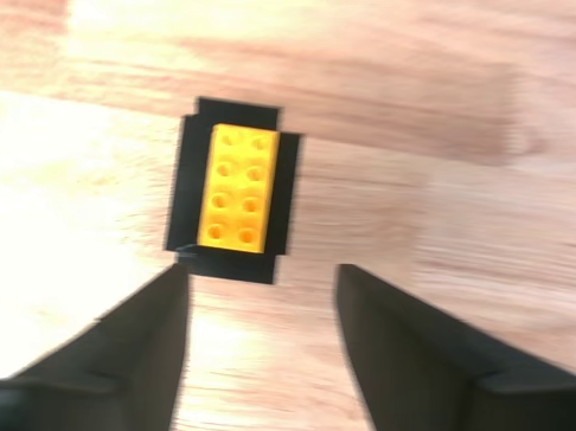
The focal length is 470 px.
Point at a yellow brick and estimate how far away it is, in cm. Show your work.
Position in the image: (241, 152)
Endpoints: (229, 249), (247, 127)
Size in pixels = sqrt((247 - 229)^2 + (249 - 127)^2) = 123 px
True size ≈ 6.6 cm
Depth = focal length * true size / size in pixels = 470 * 6.6 / 123 = 25.2 cm
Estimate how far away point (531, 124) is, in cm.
27.8
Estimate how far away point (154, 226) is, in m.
0.270
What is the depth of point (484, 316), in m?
0.273
